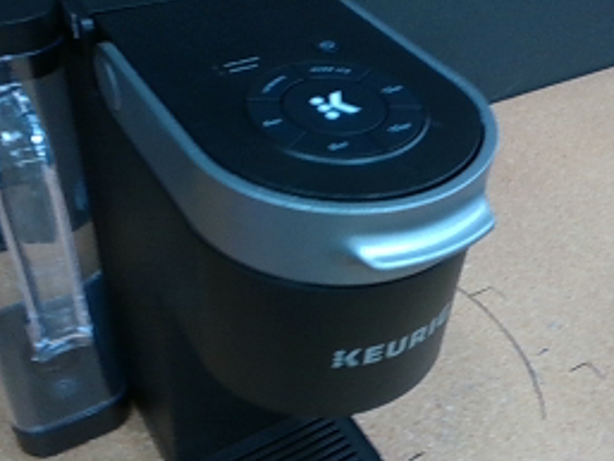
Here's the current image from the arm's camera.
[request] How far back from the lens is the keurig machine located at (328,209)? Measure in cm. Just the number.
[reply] 22.6
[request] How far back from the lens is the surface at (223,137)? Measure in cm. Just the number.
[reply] 25.0
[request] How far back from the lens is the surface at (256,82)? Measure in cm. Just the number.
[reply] 27.6
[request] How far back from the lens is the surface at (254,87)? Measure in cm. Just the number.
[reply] 27.4
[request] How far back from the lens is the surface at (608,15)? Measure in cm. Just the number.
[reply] 86.7
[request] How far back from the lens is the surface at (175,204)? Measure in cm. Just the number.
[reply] 27.4
